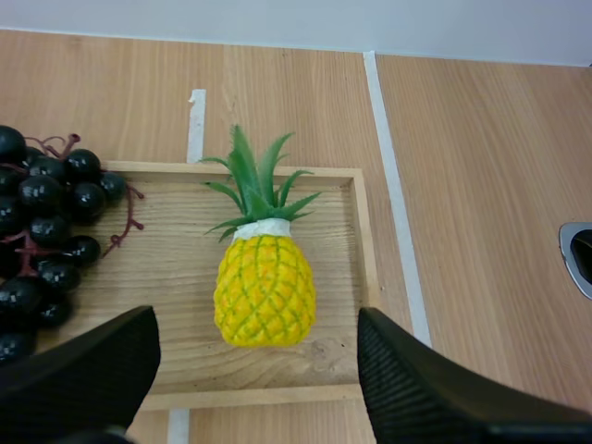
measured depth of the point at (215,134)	0.298m
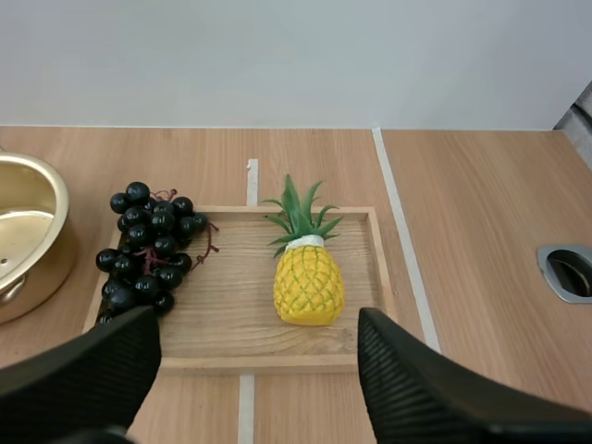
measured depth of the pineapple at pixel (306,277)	0.279m
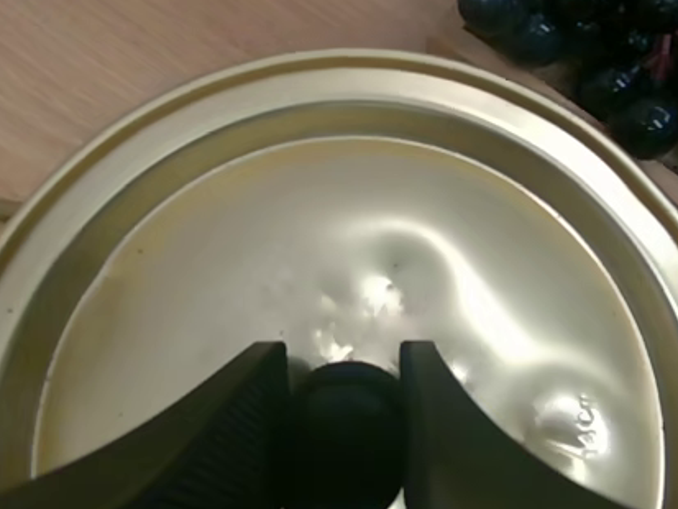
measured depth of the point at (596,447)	0.129m
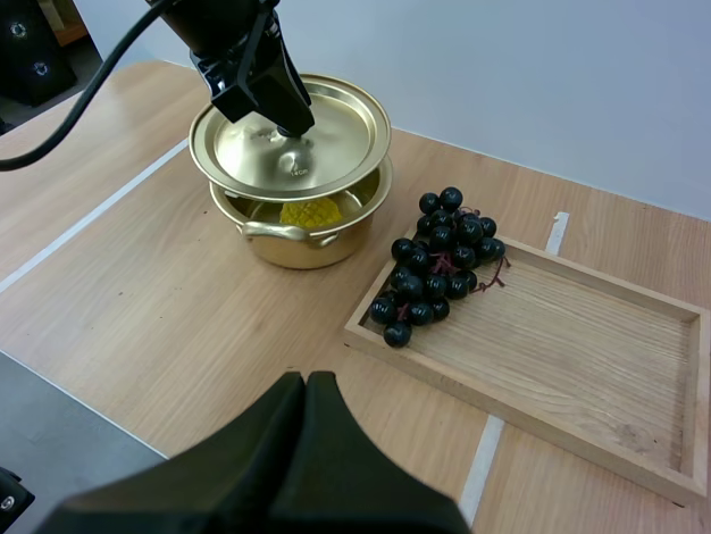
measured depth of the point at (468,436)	0.317m
